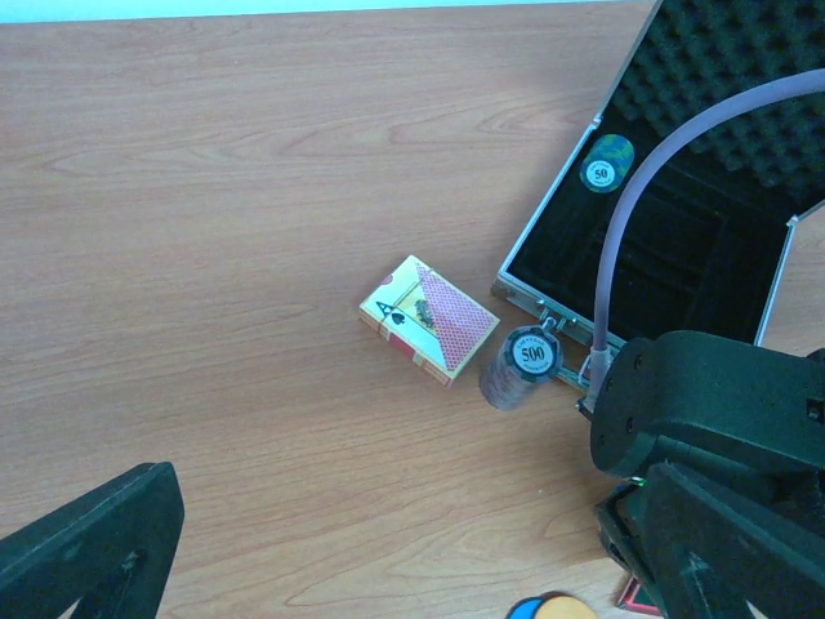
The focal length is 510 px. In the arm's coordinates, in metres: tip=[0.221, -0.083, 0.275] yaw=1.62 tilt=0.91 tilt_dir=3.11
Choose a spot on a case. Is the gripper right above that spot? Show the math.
Case: at (705, 244)
Spot straight below the gripper: (369, 546)
Error right in the picture ≈ 0.289 m
Error up in the picture ≈ 0.245 m
Picture right, in the arm's axes = (cos(yaw), sin(yaw)) = (cos(1.62), sin(1.62)) = (-0.049, 0.999)
Picture up, in the arm's axes = (-sin(yaw), cos(yaw)) = (-0.999, -0.049)
Move = error right × picture right + error up × picture up = 0.289 × (-0.049, 0.999) + 0.245 × (-0.999, -0.049) = (-0.259, 0.277) m
Goal = tip + move = (0.221, -0.083) + (-0.259, 0.277) = (-0.038, 0.194) m
Distance to move = √((-0.259)² + 0.277²) = 0.379 m
Lined up (within 0.02 m)? 0.379 ≥ 0.02, so no
